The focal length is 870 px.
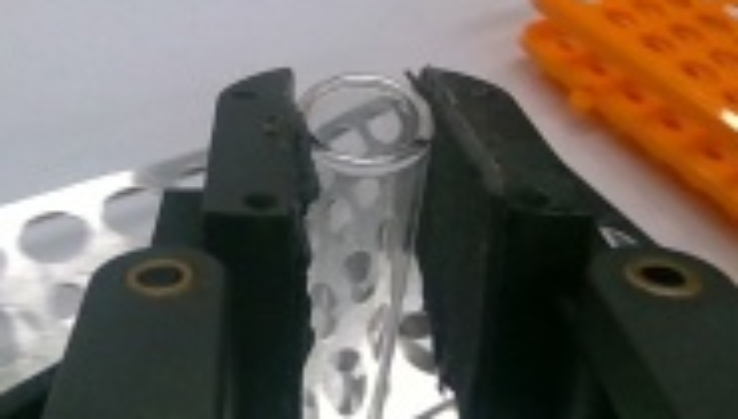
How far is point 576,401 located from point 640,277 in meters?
0.01

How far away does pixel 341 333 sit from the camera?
112mm

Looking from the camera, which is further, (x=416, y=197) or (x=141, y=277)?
(x=416, y=197)

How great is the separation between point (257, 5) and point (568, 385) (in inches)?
15.11

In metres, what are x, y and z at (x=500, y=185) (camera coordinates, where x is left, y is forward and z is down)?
(-0.012, 0.083, -0.002)

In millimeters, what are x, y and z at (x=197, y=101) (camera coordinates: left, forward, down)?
(77, 378, -48)

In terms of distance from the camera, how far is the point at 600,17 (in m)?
0.41

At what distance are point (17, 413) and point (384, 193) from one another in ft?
0.15

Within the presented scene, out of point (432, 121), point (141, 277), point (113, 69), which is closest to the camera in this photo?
point (141, 277)

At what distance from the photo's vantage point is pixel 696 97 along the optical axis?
37.5 cm

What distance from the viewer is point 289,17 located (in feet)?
1.44

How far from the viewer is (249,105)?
0.331 ft

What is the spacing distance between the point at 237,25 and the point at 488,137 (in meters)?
0.35

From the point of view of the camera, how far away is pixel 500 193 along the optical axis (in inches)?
3.24

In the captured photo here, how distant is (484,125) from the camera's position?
0.313ft

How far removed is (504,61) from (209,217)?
0.38 metres

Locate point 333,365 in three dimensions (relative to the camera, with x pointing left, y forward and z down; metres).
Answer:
(0.005, 0.115, 0.020)

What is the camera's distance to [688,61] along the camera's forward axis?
392mm

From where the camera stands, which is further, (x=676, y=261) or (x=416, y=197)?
(x=416, y=197)

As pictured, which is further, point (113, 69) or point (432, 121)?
point (113, 69)

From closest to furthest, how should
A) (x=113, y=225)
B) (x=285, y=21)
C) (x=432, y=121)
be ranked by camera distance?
(x=432, y=121)
(x=113, y=225)
(x=285, y=21)

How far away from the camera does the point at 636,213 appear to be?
383 mm
